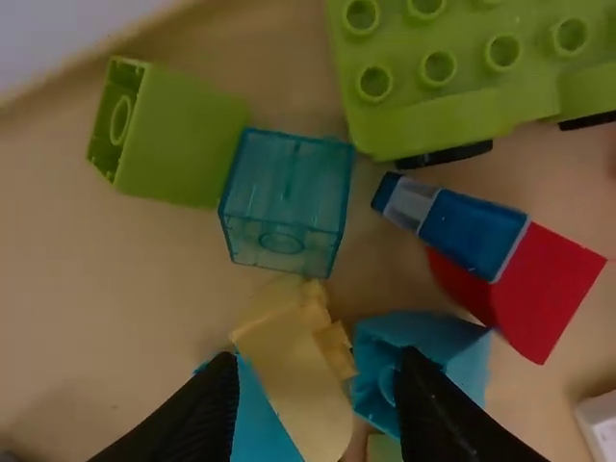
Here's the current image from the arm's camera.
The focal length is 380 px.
Query: The pale yellow block at pixel [297, 380] — depth?
Result: About 102mm from the camera.
Query: Pixel [436, 106] — depth?
Result: About 92mm from the camera.
Query: Pixel [342, 45] — depth?
Result: About 97mm from the camera.
